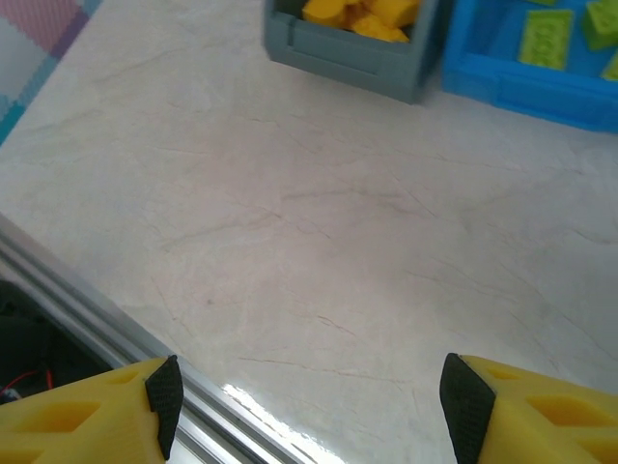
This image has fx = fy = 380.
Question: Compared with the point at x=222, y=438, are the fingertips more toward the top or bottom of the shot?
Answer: Top

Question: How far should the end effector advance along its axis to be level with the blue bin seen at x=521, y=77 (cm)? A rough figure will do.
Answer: Around 21 cm

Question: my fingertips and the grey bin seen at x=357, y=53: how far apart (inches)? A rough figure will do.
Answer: Around 11 in

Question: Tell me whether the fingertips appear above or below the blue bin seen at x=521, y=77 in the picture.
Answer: Below

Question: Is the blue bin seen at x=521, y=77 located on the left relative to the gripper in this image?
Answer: No

